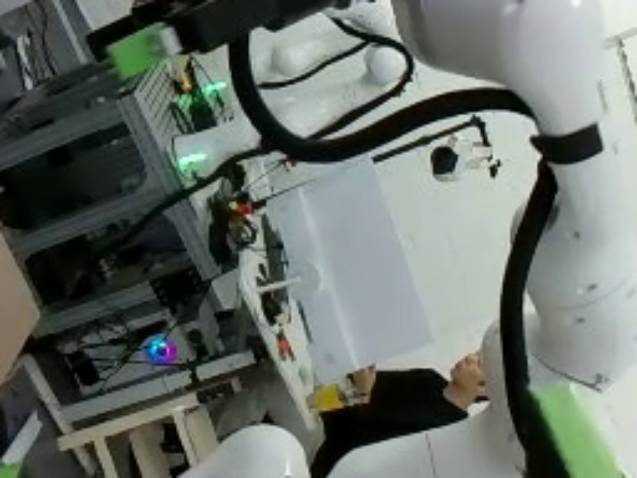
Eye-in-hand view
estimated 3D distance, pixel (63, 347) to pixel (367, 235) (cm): 107
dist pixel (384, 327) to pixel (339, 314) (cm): 14
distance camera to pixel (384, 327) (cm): 274
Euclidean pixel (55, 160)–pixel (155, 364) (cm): 79
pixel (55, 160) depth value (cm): 258
